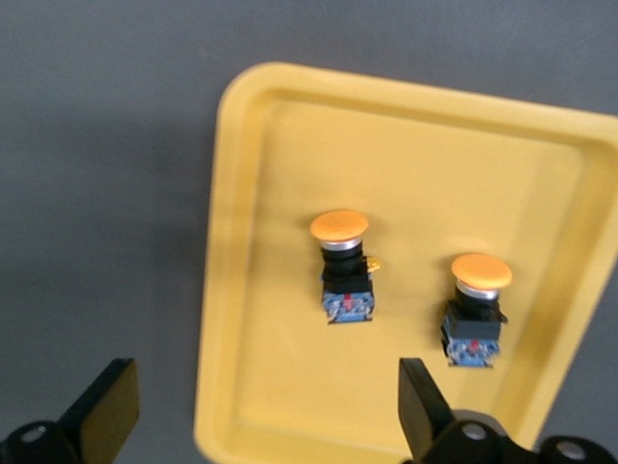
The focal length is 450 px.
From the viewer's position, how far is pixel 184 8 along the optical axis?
0.281 m

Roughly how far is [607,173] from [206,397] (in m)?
0.332

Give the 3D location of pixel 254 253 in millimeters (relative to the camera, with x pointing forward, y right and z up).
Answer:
(339, -41, -16)

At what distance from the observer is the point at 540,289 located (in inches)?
13.21

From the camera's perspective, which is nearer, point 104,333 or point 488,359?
point 488,359

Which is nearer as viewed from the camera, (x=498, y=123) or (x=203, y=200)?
(x=498, y=123)

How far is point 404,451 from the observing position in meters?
0.401

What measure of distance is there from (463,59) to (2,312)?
41.8 centimetres

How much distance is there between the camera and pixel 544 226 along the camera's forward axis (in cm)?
31.8

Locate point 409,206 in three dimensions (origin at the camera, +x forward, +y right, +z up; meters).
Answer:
(0.319, 0.071, 0.018)

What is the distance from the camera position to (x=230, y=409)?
39.1 cm

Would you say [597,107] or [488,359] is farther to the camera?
[488,359]

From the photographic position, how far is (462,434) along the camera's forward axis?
107 mm

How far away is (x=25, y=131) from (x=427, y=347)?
1.144 ft

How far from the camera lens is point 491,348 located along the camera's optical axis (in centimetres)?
32.3

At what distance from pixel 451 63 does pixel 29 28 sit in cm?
28.5

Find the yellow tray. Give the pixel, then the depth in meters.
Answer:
(219, 284), 0.327 meters

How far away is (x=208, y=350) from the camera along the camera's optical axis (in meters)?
0.350
